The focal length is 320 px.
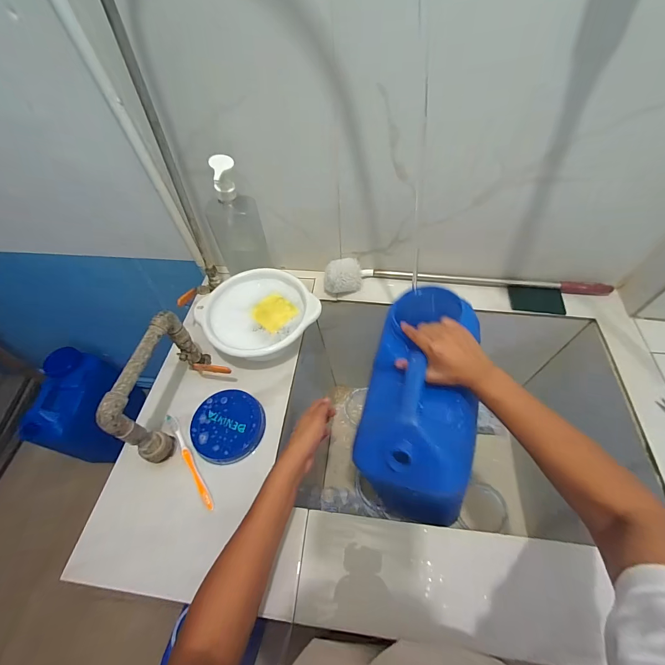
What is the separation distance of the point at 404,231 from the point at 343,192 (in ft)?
0.466

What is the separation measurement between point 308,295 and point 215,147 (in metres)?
0.303

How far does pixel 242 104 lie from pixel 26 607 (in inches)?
65.89

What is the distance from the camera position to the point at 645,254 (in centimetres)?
60.5

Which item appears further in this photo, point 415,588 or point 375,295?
point 375,295

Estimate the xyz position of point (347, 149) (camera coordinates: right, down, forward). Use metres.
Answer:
(0.025, -0.305, 0.540)

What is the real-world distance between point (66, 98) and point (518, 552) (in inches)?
63.35

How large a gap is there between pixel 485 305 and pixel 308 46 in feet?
1.827

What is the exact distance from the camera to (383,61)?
44.1 centimetres

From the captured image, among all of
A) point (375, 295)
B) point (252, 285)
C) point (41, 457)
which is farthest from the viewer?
point (41, 457)

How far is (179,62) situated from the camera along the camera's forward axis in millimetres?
483

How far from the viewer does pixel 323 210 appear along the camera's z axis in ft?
2.063

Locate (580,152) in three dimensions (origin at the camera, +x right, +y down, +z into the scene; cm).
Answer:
(36.8, -26.7, 48.0)

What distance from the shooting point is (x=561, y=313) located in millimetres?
666

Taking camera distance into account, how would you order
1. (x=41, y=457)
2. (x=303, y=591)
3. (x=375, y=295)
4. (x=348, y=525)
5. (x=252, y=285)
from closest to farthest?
1. (x=303, y=591)
2. (x=348, y=525)
3. (x=252, y=285)
4. (x=375, y=295)
5. (x=41, y=457)

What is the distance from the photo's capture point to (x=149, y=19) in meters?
0.443

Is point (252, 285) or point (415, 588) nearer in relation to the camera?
point (415, 588)

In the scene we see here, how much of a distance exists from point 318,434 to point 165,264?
137.7 centimetres

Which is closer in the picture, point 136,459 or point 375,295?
point 136,459

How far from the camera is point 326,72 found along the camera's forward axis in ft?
1.553

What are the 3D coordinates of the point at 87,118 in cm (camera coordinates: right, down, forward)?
(-80.4, -70.3, 106.1)

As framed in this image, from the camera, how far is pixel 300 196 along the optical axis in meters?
0.611

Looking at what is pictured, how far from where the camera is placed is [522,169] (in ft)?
1.698
